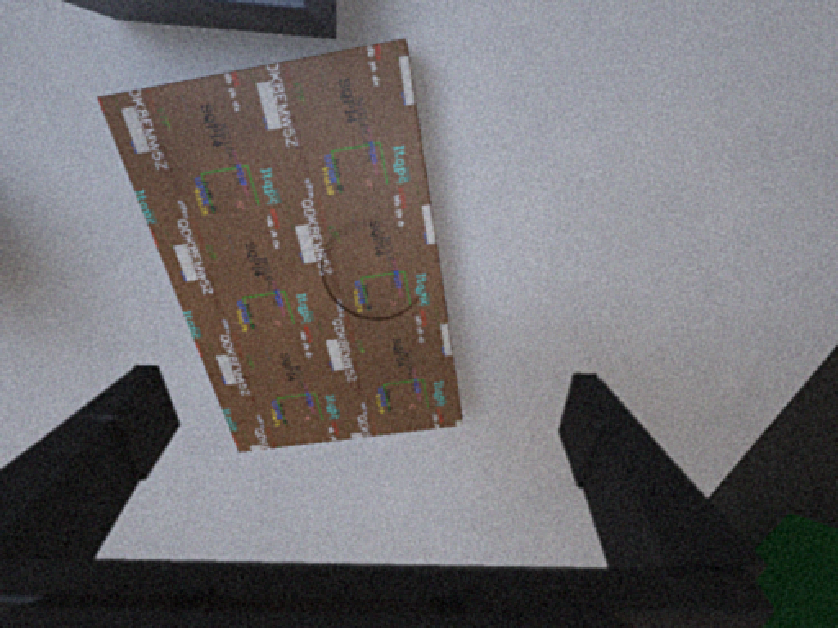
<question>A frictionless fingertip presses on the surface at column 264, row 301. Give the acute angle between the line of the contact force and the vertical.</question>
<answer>0 degrees</answer>
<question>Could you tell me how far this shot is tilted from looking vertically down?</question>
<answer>23 degrees</answer>
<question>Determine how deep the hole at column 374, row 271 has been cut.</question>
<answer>0.3 cm</answer>
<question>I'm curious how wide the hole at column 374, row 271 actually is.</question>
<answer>4.7 cm</answer>
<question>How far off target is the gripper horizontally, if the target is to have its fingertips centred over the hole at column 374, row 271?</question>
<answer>0.9 cm</answer>
